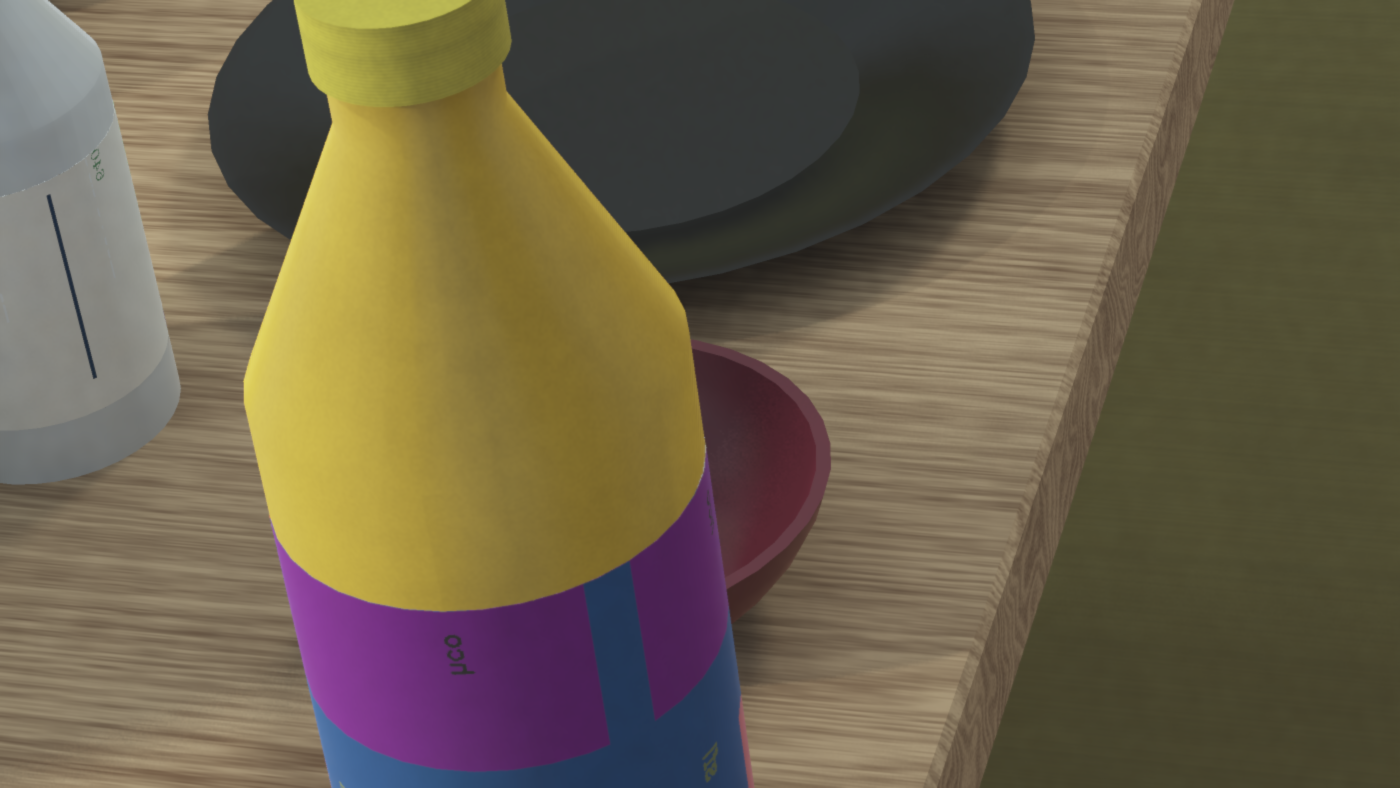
What is the depth value of the spot at (437, 746)?
[a] 58 cm
[b] 83 cm
[a] 58 cm
The spot at (1377, 276): more than 70 cm from the lens or not?
[a] Yes
[b] No
[a] Yes
Can you tell how far the spot at (640, 682) is from the camera?
[a] 103 cm
[b] 183 cm
[c] 59 cm
[c] 59 cm
I need the actual distance from the spot at (673, 397) to the spot at (1377, 276), not the on-screen one.
[a] 55 cm
[b] 93 cm
[b] 93 cm
